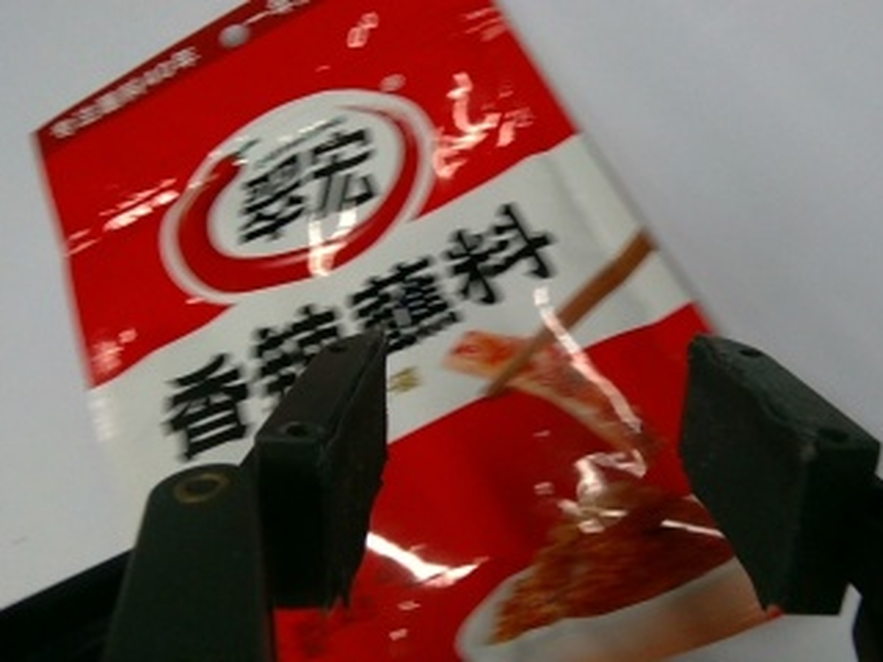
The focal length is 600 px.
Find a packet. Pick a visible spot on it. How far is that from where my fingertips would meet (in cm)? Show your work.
Where the fingertips would meet: pixel (524, 366), depth ≈ 11.2 cm
Packet: pixel (329, 180), depth ≈ 17.7 cm
Forward = object depth - fingertip depth = 17.7 - 11.2 = 6.5 cm
Right of the fingertips ≈ -5.2 cm
Down from the fingertips ≈ -5.1 cm
Total distance = √(forward² + right² + down²) = √(6.5² + (-5.2)² + (-5.1)²) = 9.8 cm
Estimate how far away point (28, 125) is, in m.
0.212
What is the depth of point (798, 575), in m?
0.070
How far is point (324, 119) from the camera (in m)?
0.186
